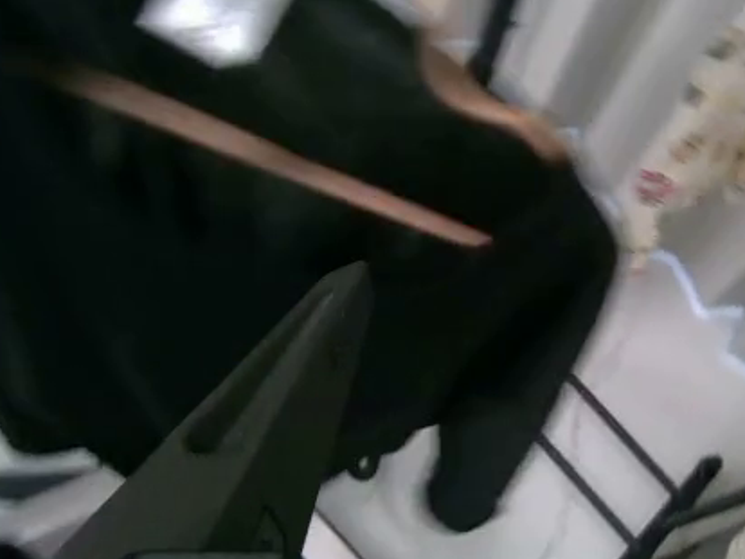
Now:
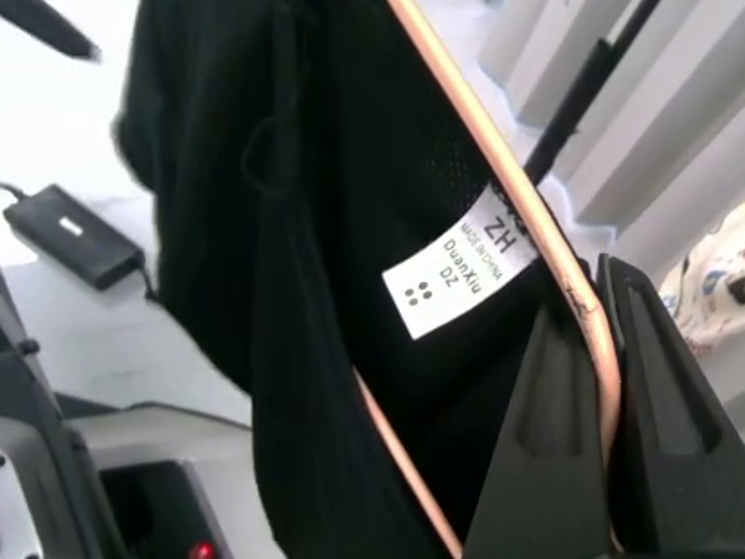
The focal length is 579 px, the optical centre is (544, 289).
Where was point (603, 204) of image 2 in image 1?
[558, 104]
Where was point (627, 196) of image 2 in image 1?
[581, 90]
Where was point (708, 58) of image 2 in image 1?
out of view
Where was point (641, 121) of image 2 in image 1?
[579, 0]
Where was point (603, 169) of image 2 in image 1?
[549, 66]
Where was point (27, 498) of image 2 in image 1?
out of view
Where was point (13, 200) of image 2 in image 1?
out of view
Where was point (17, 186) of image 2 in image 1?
out of view
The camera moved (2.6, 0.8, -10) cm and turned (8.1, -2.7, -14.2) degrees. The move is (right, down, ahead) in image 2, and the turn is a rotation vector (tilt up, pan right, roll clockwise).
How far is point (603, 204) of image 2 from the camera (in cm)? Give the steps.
In image 1: (558, 104)
Lens distortion: small
With the camera's turn undone = (558, 104) rotated by (-8.1, 2.7, 14.2) degrees = (618, 202)
Shift in x = 618 - 603 = 15 px
Pixels from centre = 618 - 544 = 74 px
Depth = (focal length * move right - pixels from centre * move ahead) / shift = (579 * 2.6 - 74 * (-10)) / 15 = (1505.4 - (-740)) / 15 = 2245.4 / 15 = 149.7 cm
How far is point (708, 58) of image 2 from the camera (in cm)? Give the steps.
In image 1: out of view, so can't triangulate
Depth by eye ~ 117.3 cm
